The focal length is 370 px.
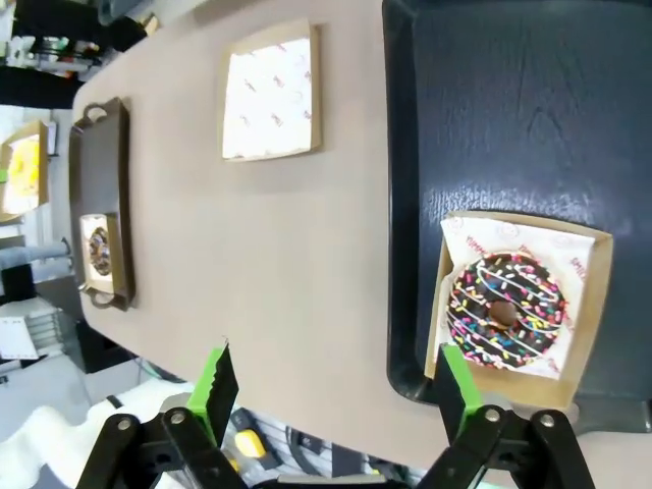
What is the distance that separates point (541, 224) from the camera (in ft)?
0.781

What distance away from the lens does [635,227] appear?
22.0 cm

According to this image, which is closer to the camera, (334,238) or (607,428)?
(607,428)

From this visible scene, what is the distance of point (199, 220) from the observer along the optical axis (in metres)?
0.483

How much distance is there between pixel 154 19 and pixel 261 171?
85.57 inches

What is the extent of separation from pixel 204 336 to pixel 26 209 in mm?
338

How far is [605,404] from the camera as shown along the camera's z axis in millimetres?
240

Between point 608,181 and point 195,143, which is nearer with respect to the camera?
point 608,181

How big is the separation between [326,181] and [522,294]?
21.7cm

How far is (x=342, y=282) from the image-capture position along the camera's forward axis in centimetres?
37.7

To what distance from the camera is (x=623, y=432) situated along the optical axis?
0.214 meters

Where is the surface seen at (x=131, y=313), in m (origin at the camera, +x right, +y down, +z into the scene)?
(-0.372, 0.115, 0.631)

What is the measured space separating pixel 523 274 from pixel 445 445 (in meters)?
0.212

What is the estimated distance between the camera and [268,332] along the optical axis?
1.455ft

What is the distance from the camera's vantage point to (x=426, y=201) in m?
0.312

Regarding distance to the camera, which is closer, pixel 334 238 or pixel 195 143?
pixel 334 238

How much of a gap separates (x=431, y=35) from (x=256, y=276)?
327mm

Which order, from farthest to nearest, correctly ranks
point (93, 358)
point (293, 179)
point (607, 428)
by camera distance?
1. point (93, 358)
2. point (293, 179)
3. point (607, 428)

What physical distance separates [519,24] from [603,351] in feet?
0.940

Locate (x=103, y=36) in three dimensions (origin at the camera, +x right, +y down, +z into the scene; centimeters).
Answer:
(-131.0, -126.8, 161.1)

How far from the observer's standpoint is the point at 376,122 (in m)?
0.332

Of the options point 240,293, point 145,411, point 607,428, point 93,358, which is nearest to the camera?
point 607,428

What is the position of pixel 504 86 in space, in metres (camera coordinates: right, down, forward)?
(0.147, -0.138, 0.259)
